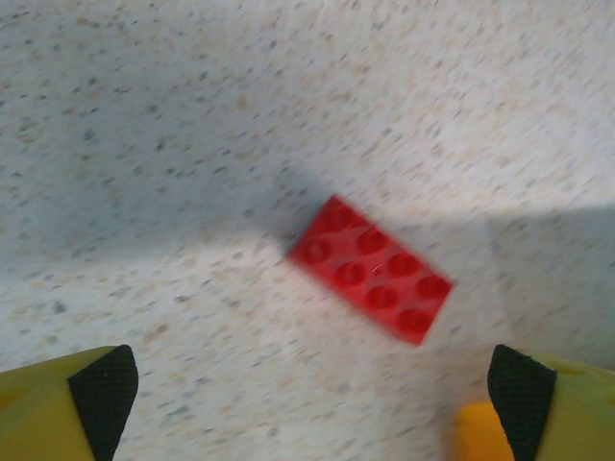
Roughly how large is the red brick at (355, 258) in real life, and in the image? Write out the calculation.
True size ≈ 6.3 cm
Edges: (310, 225), (435, 318)
Apparent size = √((435 - 310)² + (318 - 225)²) = 156 px
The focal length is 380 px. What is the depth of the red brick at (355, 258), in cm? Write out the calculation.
Depth = focal length × true size / apparent size = 380 × 6.3 / 156 = 15.3 cm
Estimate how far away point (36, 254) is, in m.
0.143
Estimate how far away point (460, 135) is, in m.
0.190
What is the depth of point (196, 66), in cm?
16.8
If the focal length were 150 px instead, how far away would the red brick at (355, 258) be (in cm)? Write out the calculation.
Depth = focal length × true size / apparent size = 150 × 6.3 / 156 = 6.1 cm
